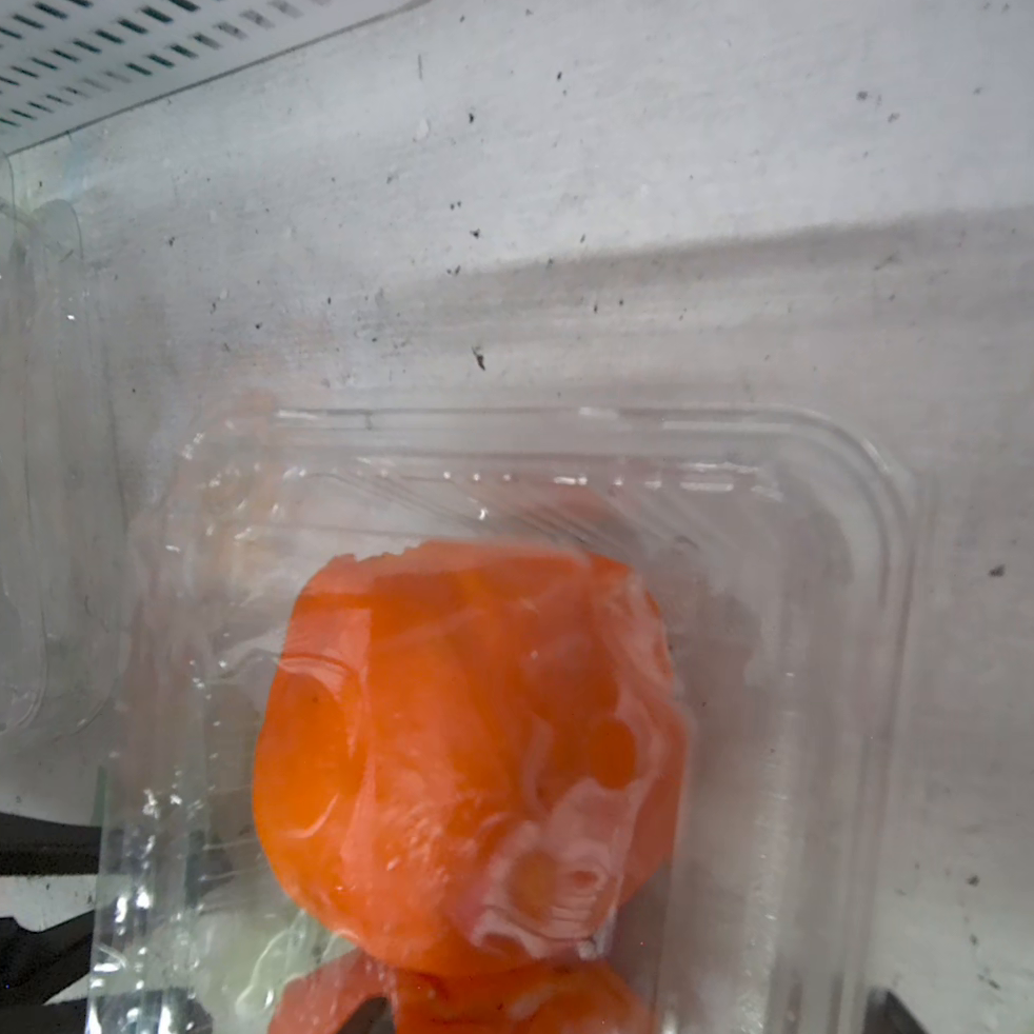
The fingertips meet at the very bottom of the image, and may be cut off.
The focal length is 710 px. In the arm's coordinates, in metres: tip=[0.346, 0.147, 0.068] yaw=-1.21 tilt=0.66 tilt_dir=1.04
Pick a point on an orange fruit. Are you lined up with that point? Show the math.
Orange fruit: pixel (476, 735)
Going straight down, the gripper lands at: (755, 885)
Error right in the picture ≈ -0.031 m
Error up in the picture ≈ 0.033 m
Picture right, in the arm's axes = (cos(yaw), sin(yaw)) = (cos(-1.21), sin(-1.21)) = (0.353, -0.936)
Picture up, in the arm's axes = (-sin(yaw), cos(yaw)) = (0.936, 0.353)
Move = error right × picture right + error up × picture up = -0.031 × (0.353, -0.936) + 0.033 × (0.936, 0.353) = (0.020, 0.041) m
Target = tip + move = (0.346, 0.147) + (0.020, 0.041) = (0.366, 0.188) m
Length of the move = √(0.020² + 0.041²) = 0.046 m
Lined up (within 0.02 m)? 0.046 ≥ 0.02, so no
